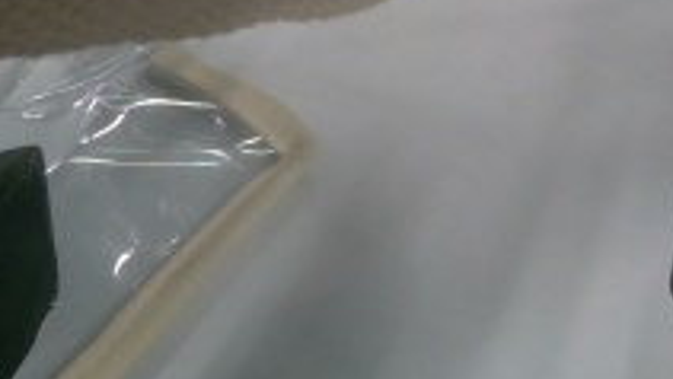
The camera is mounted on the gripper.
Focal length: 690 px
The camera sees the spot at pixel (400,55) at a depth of 0.234 m.
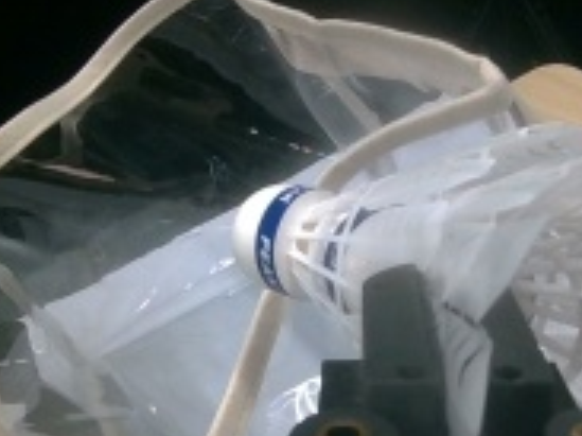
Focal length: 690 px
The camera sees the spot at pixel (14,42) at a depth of 0.826 m.
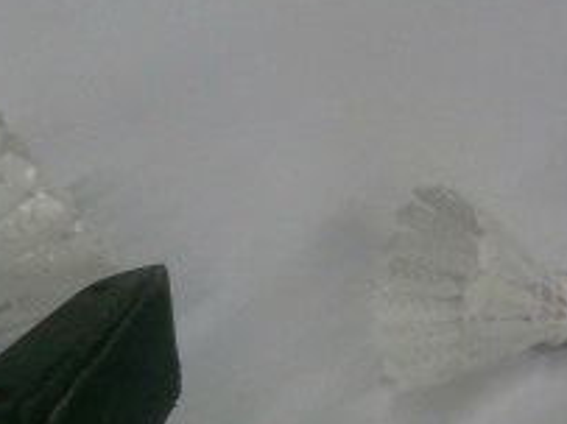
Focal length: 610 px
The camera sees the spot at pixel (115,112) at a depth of 0.245 m.
